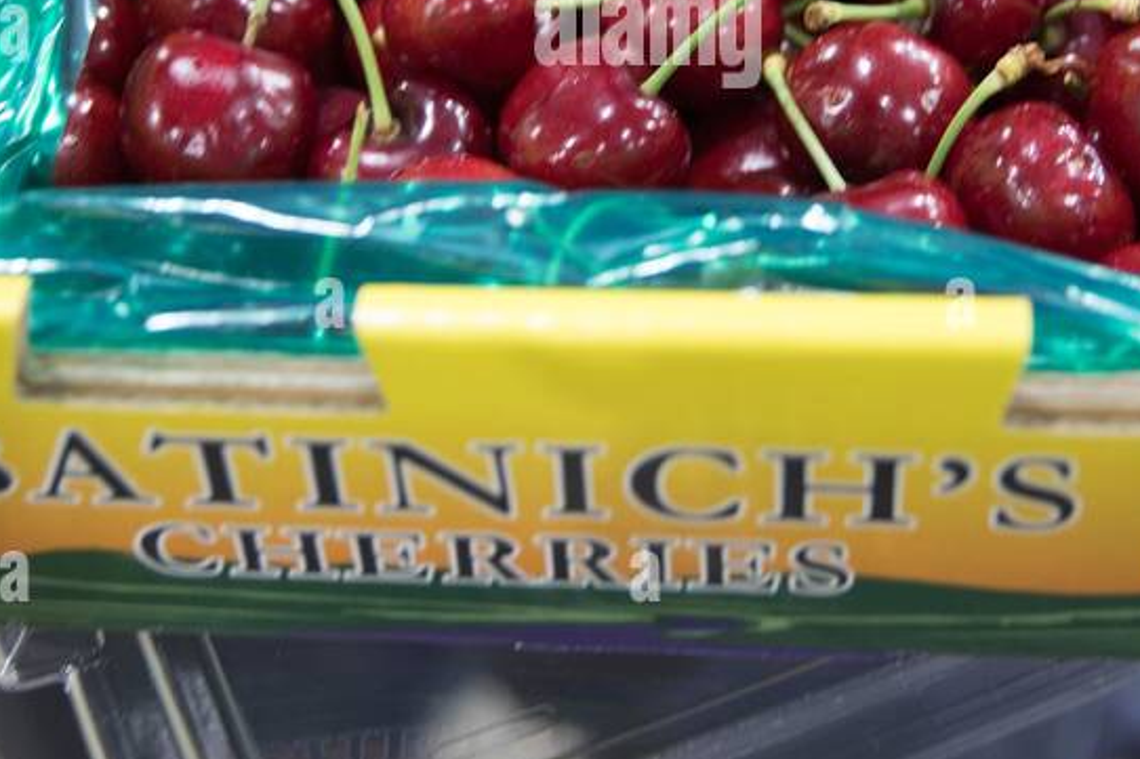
If you measured the red cherry @ [1040, 181] with a tape, what would you get along its longest side? In inches, please.
~1.2 in
